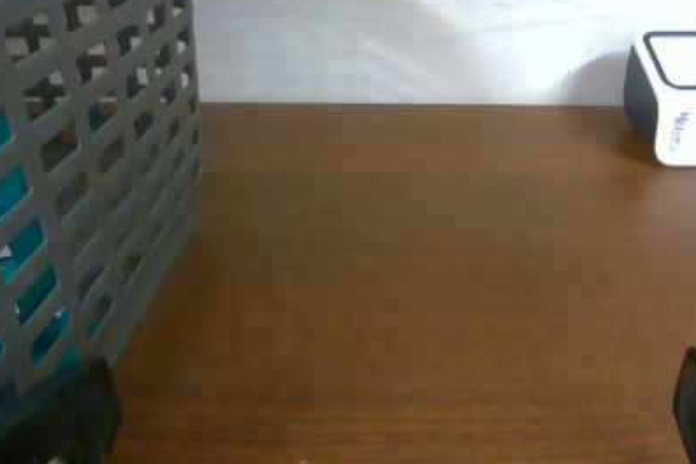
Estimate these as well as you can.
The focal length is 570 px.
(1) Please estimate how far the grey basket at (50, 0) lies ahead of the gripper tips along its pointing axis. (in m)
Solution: 0.145 m
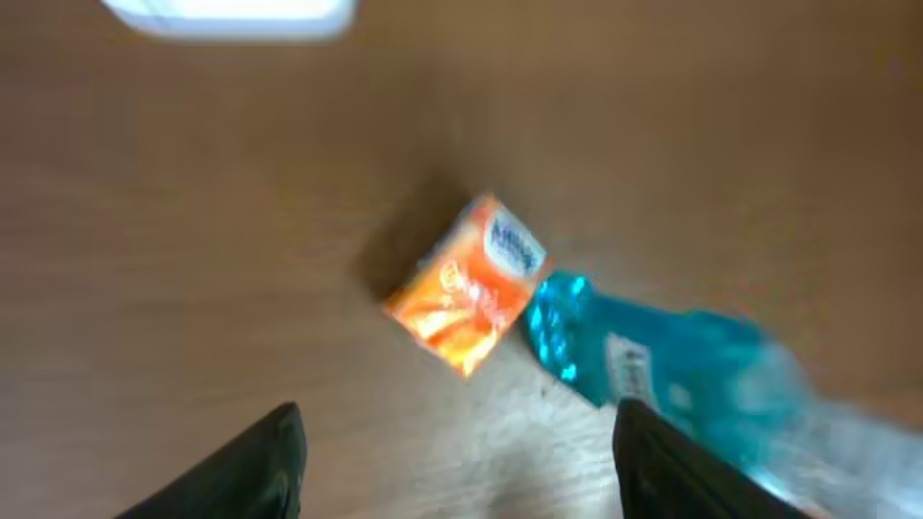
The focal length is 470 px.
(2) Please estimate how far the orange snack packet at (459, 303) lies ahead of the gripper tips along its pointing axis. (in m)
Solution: 0.119 m
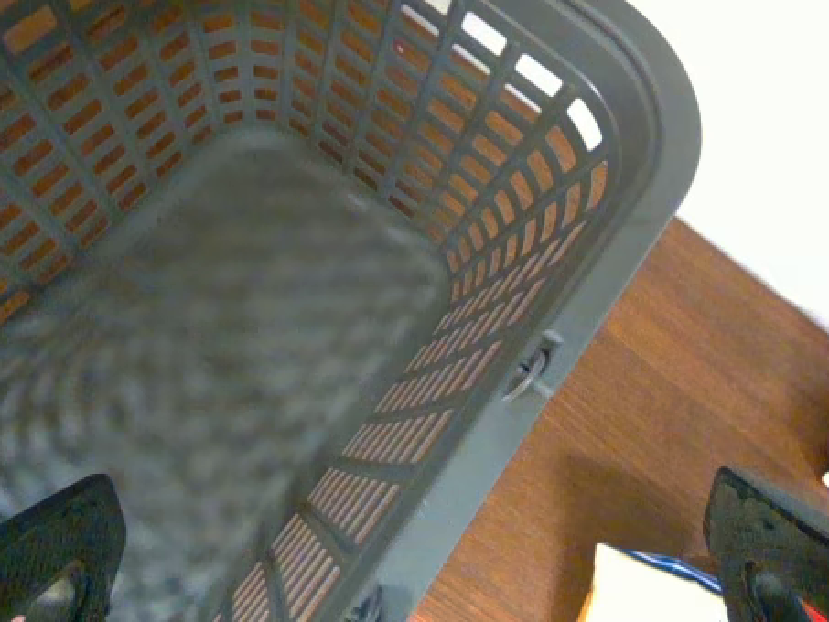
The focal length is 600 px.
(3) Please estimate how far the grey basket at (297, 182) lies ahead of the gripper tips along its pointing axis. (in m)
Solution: 0.406 m
